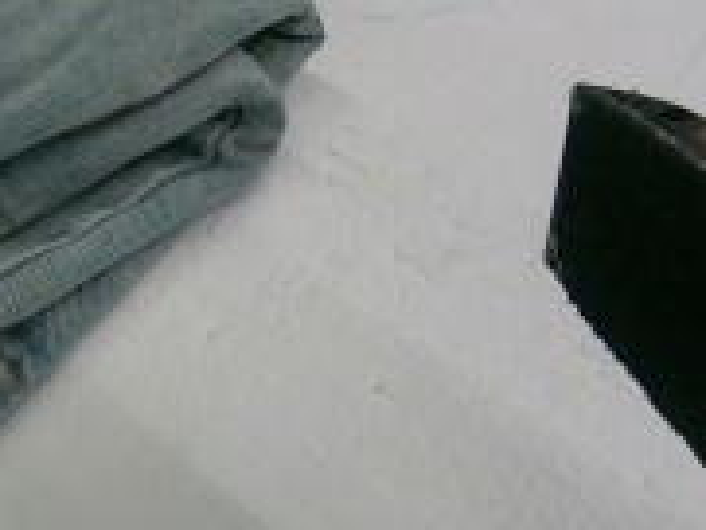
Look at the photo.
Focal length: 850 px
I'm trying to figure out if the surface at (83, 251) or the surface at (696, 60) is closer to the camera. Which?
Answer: surface at (83, 251)
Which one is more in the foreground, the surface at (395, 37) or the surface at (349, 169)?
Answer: surface at (349, 169)
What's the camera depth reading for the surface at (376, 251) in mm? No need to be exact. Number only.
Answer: 213
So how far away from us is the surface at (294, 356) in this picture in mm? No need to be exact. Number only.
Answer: 190
